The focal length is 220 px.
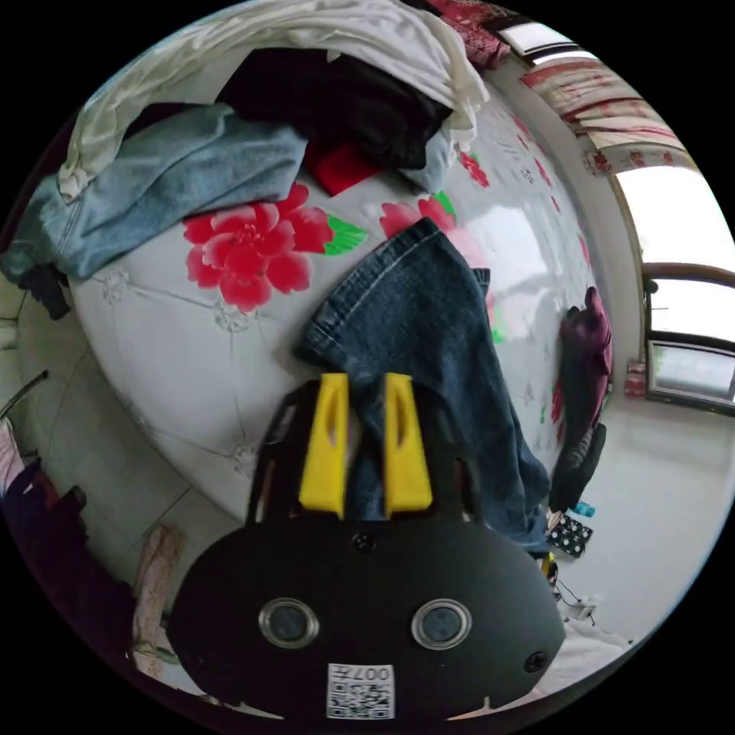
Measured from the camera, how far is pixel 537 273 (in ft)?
1.163

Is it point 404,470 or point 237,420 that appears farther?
point 237,420

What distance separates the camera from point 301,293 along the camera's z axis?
6.48 inches

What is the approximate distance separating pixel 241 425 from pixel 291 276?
124mm

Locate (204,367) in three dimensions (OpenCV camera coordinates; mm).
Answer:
(-121, -1, 134)

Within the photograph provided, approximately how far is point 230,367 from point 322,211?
0.510ft

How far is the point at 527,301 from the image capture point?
327 millimetres

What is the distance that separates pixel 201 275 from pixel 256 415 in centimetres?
11.8

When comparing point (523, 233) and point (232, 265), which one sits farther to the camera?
point (523, 233)

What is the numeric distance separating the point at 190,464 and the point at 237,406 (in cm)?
6.9

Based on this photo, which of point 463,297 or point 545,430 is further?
point 545,430

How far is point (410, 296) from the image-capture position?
200mm

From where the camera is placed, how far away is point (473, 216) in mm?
253

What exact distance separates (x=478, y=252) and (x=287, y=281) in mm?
258

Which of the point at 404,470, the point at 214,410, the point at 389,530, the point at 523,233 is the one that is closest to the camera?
the point at 389,530

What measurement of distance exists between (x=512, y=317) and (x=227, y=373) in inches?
15.08

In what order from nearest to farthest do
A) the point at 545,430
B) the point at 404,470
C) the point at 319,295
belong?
the point at 404,470, the point at 319,295, the point at 545,430

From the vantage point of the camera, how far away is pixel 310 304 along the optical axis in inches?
6.61

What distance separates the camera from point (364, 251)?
0.184 m

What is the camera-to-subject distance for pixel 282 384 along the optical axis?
0.527 ft

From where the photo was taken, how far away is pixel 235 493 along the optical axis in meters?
0.144

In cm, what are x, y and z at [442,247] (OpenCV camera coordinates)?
(7.5, -12.2, 19.2)

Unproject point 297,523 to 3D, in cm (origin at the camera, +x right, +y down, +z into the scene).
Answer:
(-1.9, 4.3, 4.8)
